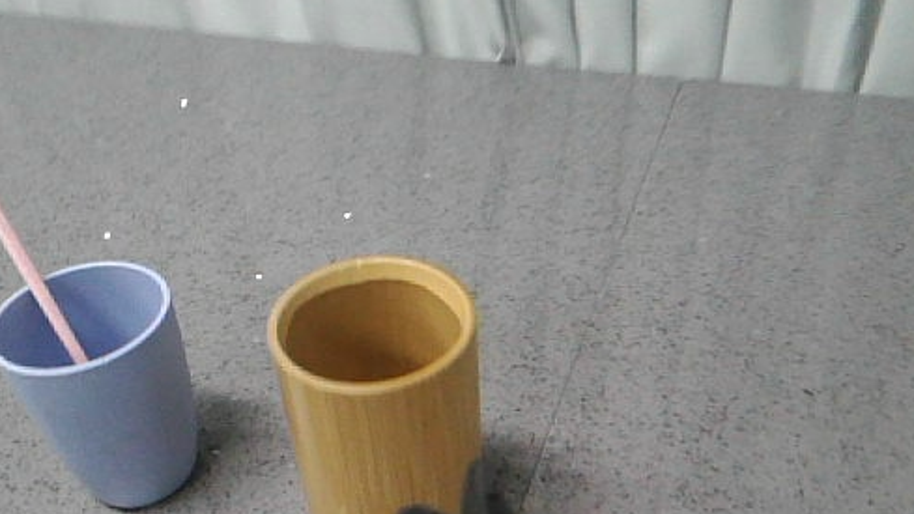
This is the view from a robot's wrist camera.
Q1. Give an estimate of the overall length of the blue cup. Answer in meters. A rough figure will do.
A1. 0.12

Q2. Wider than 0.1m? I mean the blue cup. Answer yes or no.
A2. no

